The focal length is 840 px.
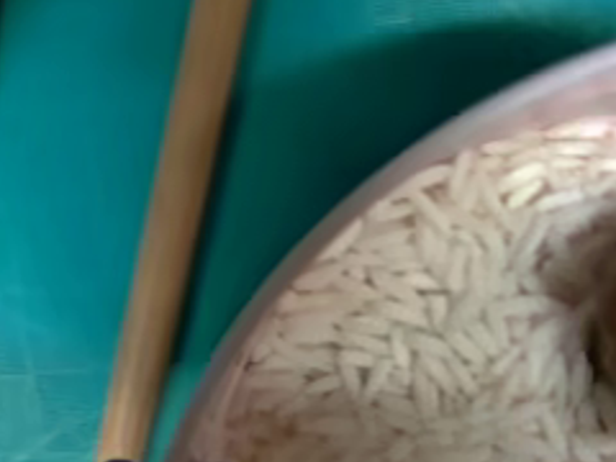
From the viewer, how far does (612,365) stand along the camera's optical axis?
0.105 metres

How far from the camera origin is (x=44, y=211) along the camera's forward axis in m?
0.108

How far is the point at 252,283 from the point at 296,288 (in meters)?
0.011

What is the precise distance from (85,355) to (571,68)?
0.071 metres

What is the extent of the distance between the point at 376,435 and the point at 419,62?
0.153 ft

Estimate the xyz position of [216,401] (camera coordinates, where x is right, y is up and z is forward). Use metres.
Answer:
(-0.011, -0.020, 0.098)

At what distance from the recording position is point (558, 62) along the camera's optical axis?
10.7 cm

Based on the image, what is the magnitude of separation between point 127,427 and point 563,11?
0.078 meters

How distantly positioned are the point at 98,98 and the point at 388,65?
0.037 m

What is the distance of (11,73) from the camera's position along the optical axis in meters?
0.103

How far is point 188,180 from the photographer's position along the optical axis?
10.7 centimetres

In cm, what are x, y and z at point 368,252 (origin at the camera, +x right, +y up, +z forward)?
(0.7, -0.3, 10.3)

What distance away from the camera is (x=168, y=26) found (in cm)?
10.3

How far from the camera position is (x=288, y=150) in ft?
0.354

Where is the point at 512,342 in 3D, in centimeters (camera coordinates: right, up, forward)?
(2.4, -1.3, 10.7)

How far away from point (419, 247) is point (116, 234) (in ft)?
0.128

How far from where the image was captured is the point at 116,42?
10.3 cm

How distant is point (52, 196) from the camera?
10.7 centimetres
